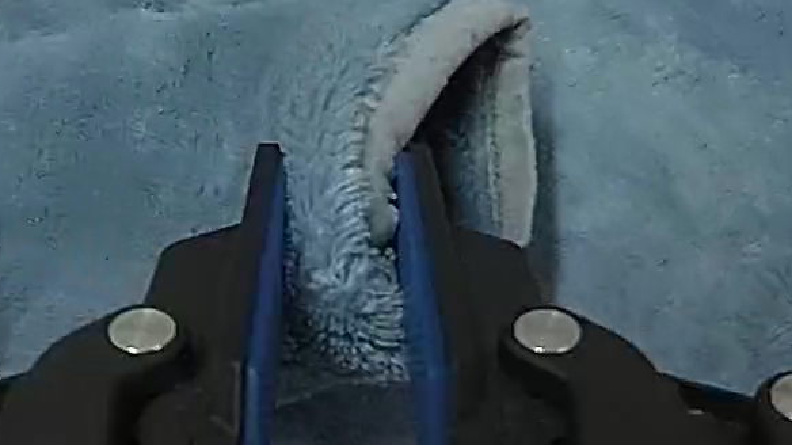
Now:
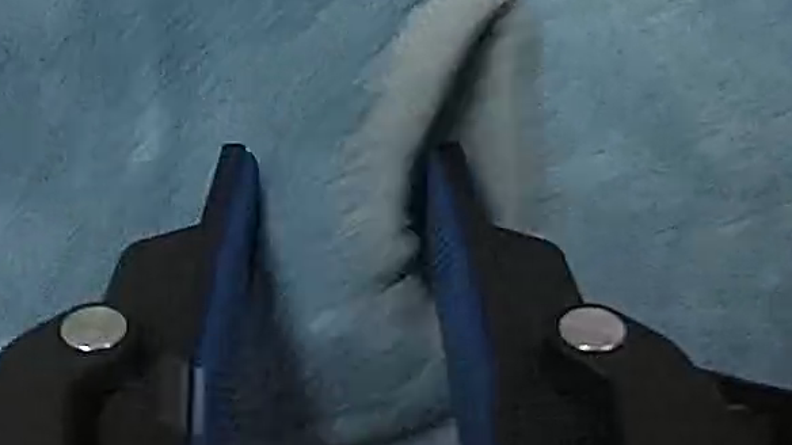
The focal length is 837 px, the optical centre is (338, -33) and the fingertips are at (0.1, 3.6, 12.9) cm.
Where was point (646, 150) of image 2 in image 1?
[638, 200]
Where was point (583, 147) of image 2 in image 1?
[587, 199]
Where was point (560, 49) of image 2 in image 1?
[571, 119]
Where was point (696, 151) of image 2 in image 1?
[679, 201]
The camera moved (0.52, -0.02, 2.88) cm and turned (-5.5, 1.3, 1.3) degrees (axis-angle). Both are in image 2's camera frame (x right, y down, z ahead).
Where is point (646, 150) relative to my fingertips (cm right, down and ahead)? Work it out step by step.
Same point in image 1: (638, 200)
Lens distortion: too large to triangulate
Depth ~ 11.7 cm
Right of the camera ~ 4.6 cm
Down from the camera ~ 2.7 cm
From the fingertips = (right, down, depth) - fingertips = (4.6, 2.7, 11.7) - (0.1, 3.6, 12.9) = (4.5, -0.9, -1.2) cm
Would closing now pinch that exact spot? maybe
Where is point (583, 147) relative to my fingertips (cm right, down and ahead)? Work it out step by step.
Same point in image 1: (587, 199)
Lens distortion: too large to triangulate
Depth ~ 12.3 cm
Right of the camera ~ 3.8 cm
Down from the camera ~ 2.8 cm
From the fingertips = (right, down, depth) - fingertips = (3.8, 2.8, 12.3) - (0.1, 3.6, 12.9) = (3.7, -0.8, -0.6) cm
Would closing now pinch that exact spot? maybe
